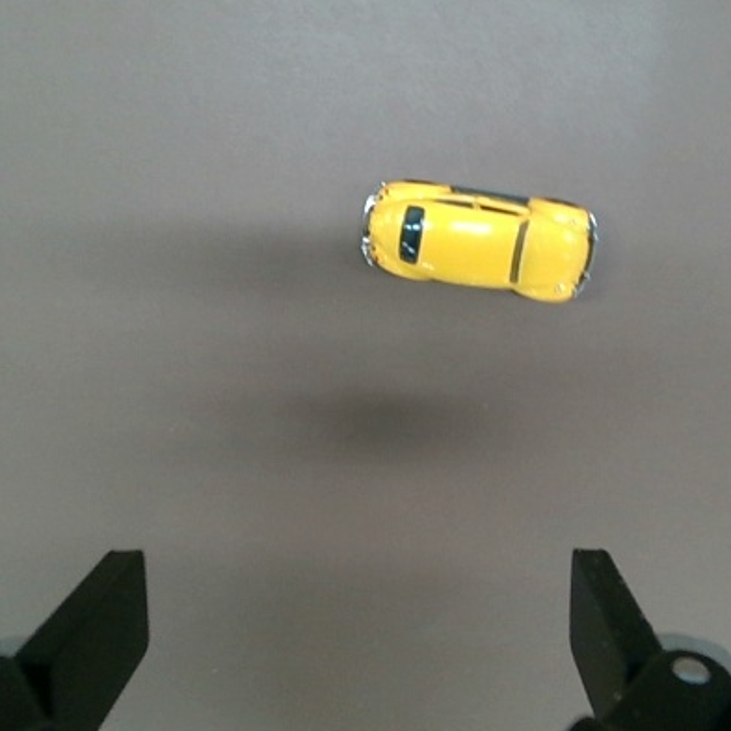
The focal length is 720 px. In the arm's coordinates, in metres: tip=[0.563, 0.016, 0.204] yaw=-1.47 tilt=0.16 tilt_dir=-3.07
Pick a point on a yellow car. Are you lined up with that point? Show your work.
Yellow car: at (426, 229)
Where the gripper would land: (386, 314)
Error right in the image ~ 0.020 m
Error up in the image ~ 0.047 m
Image right, in the arm's axes = (cos(yaw), sin(yaw)) = (cos(-1.47), sin(-1.47)) = (0.101, -0.995)
Image up, in the arm's axes = (-sin(yaw), cos(yaw)) = (0.995, 0.101)
Move = error right * image right + error up * image up = 0.020 * (0.101, -0.995) + 0.047 * (0.995, 0.101) = (0.049, -0.015) m
Goal = tip + move = (0.563, 0.016) + (0.049, -0.015) = (0.612, 0.001) m
Length of the move = sqrt(0.049**2 + (-0.015)**2) = 0.051 m
Lined up (within 0.02 m)? 0.051 >= 0.02, so no
